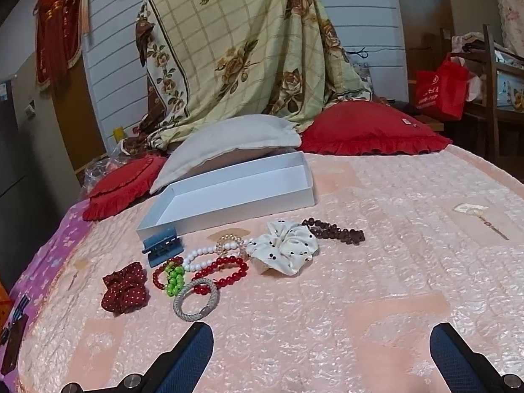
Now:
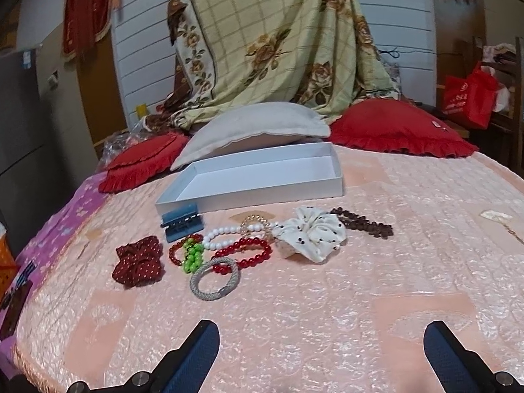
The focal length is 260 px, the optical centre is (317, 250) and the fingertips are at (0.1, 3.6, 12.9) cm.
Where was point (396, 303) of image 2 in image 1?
[370, 309]
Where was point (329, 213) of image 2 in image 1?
[301, 225]
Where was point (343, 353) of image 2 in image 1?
[319, 362]
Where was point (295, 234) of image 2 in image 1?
[266, 250]
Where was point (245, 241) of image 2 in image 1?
[222, 260]
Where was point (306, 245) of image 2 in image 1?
[278, 260]
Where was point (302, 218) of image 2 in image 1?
[274, 232]
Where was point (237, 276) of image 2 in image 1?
[216, 295]
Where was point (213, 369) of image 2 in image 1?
[200, 385]
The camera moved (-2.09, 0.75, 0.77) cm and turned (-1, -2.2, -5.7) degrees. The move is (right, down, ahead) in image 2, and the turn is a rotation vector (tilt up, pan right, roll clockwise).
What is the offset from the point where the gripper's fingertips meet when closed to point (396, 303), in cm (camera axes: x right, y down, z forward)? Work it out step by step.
Match in image 1: (370, 309)
Lens distortion: too large to triangulate
Estimated depth ~ 23.6 cm
Right of the camera ~ 7.6 cm
Down from the camera ~ 5.1 cm
Offset = (right, down, depth) - fingertips = (7.6, 5.1, 23.6) - (0.1, 3.6, 12.9) = (7.5, 1.5, 10.7) cm
Between the fingers? no
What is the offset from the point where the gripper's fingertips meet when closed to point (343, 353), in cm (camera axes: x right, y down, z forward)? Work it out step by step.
Match in image 1: (319, 362)
Lens distortion: too large to triangulate
Estimated depth ~ 20.1 cm
Right of the camera ~ 2.1 cm
Down from the camera ~ 8.5 cm
Offset = (right, down, depth) - fingertips = (2.1, 8.5, 20.1) - (0.1, 3.6, 12.9) = (2.0, 4.9, 7.2) cm
Between the fingers? no
